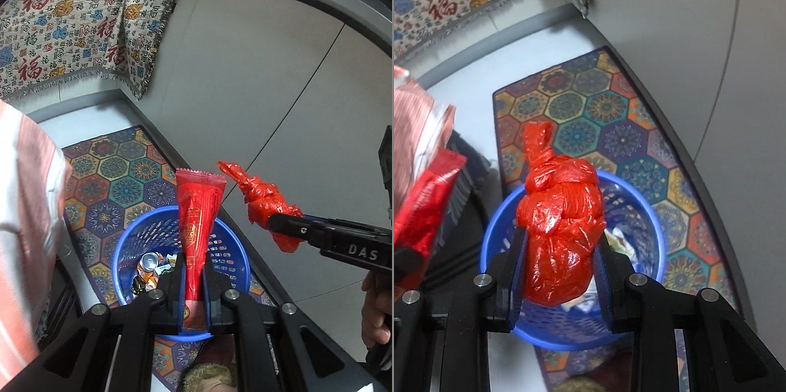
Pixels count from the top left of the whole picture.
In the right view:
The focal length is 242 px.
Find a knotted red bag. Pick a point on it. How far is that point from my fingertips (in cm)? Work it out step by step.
Where the fingertips would meet: pixel (558, 239), depth ≈ 12.9 cm
Knotted red bag: pixel (560, 226), depth ≈ 11.2 cm
Ahead = object depth − fingertip depth = 11.2 − 12.9 = -1.7 cm
Right of the fingertips ≈ 0.1 cm
Down from the fingertips ≈ -1.1 cm
Straight-line distance = √(ahead² + right² + down²) = √((-1.7)² + 0.1² + (-1.1)²) = 2.0 cm
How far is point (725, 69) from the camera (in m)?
0.226
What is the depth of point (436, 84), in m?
1.067
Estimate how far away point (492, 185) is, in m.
0.689
